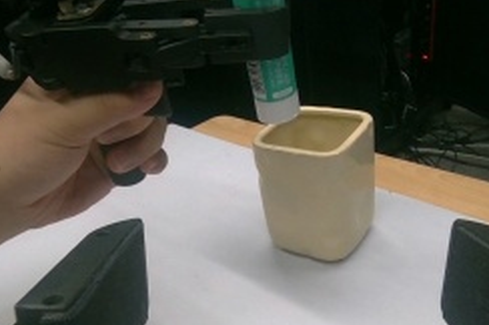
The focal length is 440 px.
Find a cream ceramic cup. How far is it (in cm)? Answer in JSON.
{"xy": [315, 195], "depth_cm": 33.3}
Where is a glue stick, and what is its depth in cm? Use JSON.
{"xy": [273, 105], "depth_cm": 24.1}
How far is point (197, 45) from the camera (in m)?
0.204
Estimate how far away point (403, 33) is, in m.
1.858
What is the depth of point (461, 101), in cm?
191.2
